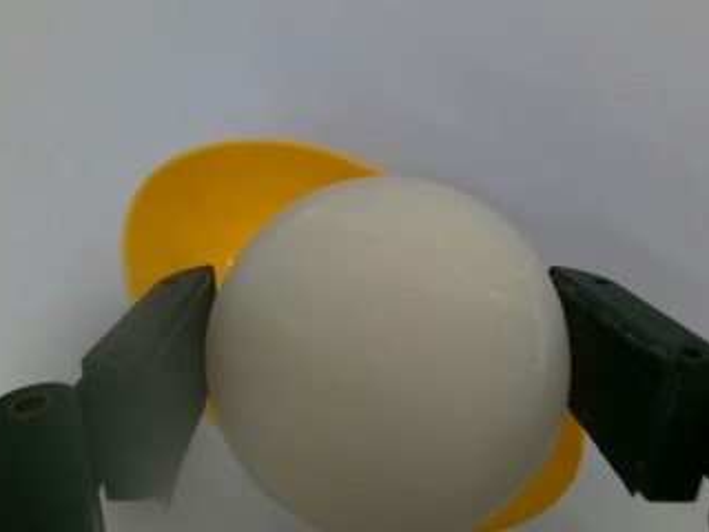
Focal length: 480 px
> Along the viewing direction, how far away is point <672, 415>? Use mm. Answer in a sentence.
It's about 68 mm away.
> Under 40 mm from the camera, point <535, 302>?
no
> Camera-to-white ball at <391, 353> range? Use mm. Tell me briefly.
Depth: 76 mm.
> What's the straight distance from point <395, 89> over to the white ball at <391, 353>? Use mm. Answer in a sentence.
I get 148 mm.
> Depth ordering question: point <495, 262> in front of point <395, 89> relative to the camera?
yes
